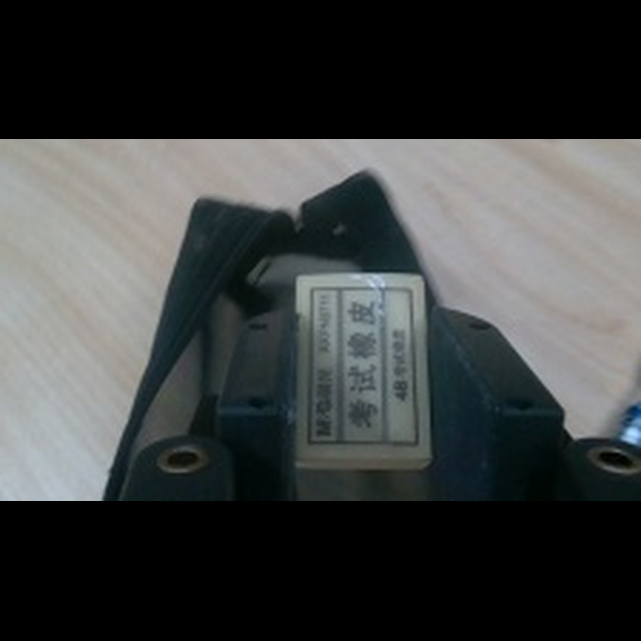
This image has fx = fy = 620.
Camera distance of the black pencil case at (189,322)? ~165 mm
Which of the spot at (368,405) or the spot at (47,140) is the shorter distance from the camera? The spot at (368,405)
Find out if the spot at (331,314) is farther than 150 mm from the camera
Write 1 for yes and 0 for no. 0
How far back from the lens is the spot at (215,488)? ~66 mm
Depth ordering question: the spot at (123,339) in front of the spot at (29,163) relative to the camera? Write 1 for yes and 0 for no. 1
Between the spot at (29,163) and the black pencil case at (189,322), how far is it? ~181 mm
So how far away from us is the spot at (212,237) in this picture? ~187 mm
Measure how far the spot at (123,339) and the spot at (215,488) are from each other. ~192 mm
